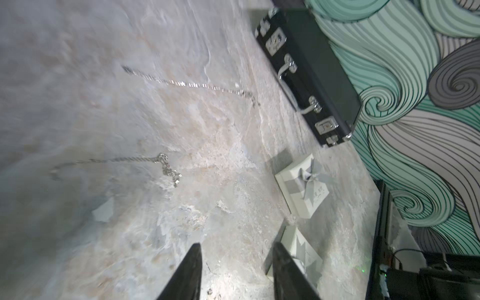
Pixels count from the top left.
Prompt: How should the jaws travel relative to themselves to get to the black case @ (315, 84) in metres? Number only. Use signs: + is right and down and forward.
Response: [0.158, -0.050, 0.296]

